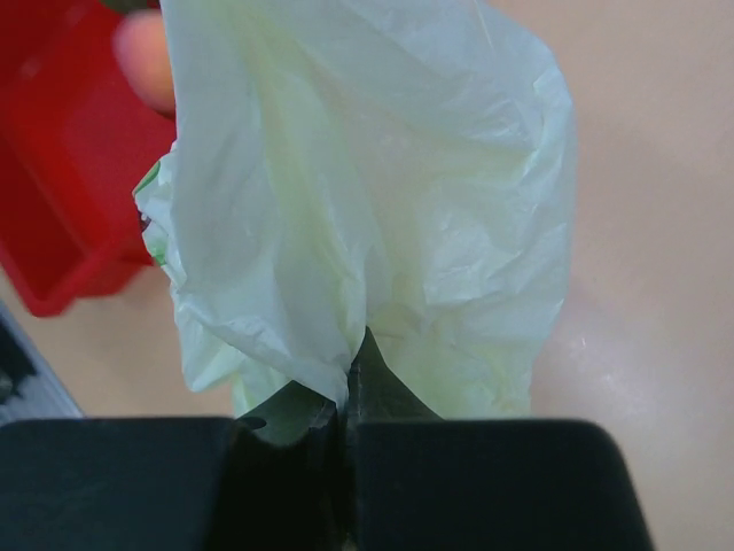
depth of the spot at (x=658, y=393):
30.7 cm
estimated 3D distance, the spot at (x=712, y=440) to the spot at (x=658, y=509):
5.9 cm
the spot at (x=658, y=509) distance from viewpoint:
30.4 cm
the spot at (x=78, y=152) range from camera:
44.1 cm
